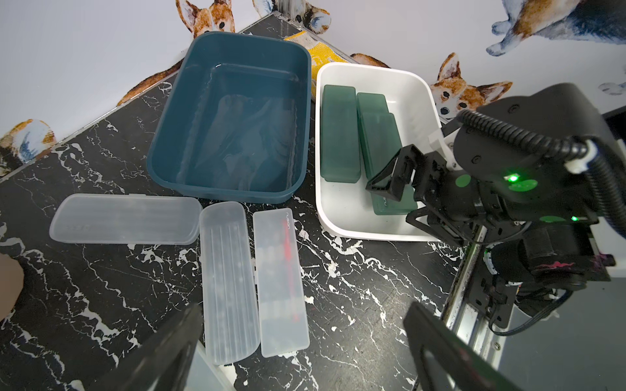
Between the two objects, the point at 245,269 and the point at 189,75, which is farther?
the point at 189,75

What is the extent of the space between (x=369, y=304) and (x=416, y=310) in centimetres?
29.7

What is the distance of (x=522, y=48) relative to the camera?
1.390 ft

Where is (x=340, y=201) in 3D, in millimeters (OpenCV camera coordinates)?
(65, 19, 414)

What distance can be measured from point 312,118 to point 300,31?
0.306m

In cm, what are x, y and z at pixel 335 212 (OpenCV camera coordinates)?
(5.4, 3.9, 40.4)

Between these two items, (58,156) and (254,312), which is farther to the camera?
(58,156)

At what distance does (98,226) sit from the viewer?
1.112 ft

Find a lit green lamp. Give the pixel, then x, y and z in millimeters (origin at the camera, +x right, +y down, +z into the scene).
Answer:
(512, 178), at (134, -7, 141)

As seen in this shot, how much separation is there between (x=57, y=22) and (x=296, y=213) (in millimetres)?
469

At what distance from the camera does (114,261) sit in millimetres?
339

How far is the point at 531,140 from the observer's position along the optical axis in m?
0.132

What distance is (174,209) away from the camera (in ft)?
1.201

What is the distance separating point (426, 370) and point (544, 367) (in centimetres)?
46.0

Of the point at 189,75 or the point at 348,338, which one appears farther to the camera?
the point at 189,75

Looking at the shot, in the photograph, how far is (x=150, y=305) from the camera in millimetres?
321

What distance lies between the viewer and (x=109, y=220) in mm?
345

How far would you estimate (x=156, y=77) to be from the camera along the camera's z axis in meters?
0.504
